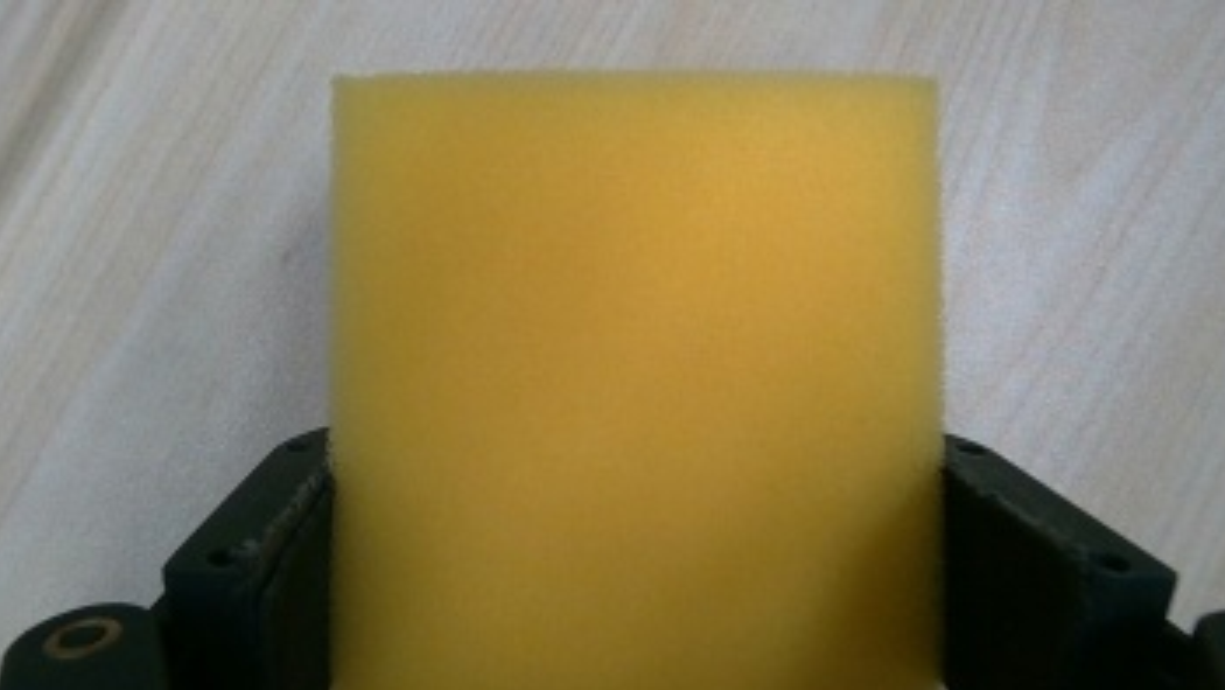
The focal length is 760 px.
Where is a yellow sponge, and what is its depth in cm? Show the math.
Position in the image: (635, 443)
Edge pixels: (334, 457), (939, 457)
Size in the image = 939 - 334 = 605 px
Actual size: about 6.4 cm
Depth = focal length * actual size / size in the image = 760 * 6.4 / 605 = 8.0 cm
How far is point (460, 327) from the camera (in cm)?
7.4
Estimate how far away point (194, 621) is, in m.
0.065
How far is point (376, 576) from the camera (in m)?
0.079
